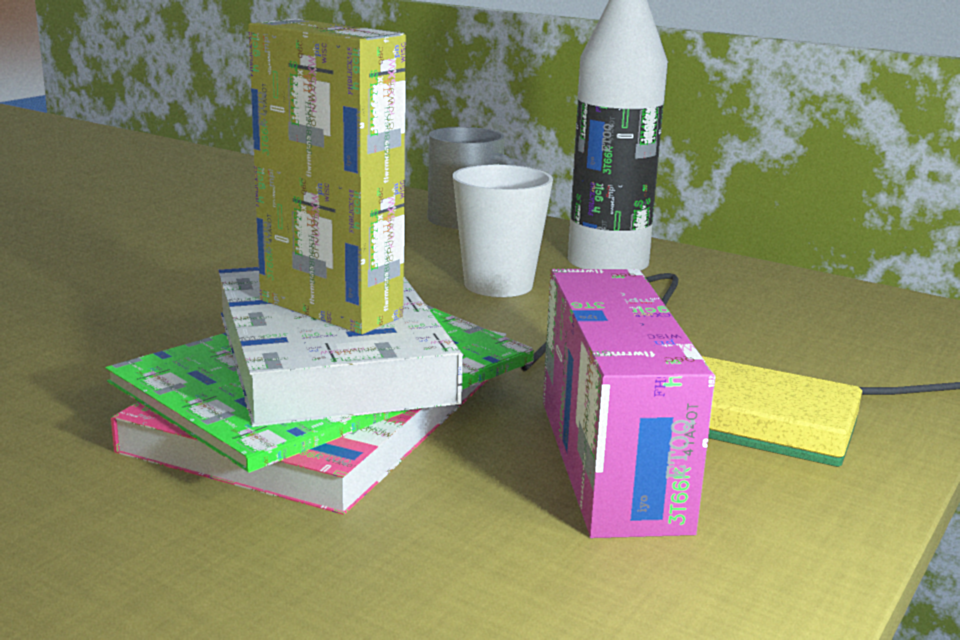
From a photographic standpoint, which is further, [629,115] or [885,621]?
[629,115]

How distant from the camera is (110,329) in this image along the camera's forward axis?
865mm

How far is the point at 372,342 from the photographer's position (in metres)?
0.682

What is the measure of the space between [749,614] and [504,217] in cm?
44.9

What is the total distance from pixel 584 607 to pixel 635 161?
524 millimetres

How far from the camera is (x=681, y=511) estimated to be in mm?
611

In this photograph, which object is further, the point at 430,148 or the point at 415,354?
the point at 430,148

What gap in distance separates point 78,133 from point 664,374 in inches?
44.41

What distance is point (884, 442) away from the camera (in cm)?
73.0

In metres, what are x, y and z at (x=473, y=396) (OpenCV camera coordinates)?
(-0.004, 0.052, 0.774)

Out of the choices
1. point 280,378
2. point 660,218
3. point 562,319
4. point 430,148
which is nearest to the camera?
point 280,378

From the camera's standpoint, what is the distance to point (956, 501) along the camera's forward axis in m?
0.700

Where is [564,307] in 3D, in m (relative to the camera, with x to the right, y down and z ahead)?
(0.051, -0.008, 0.684)

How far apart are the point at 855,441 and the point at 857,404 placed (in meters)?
0.024

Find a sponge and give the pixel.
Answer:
(782, 412)

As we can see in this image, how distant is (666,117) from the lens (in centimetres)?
144.4

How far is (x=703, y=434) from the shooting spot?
0.595 meters

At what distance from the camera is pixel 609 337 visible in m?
0.626
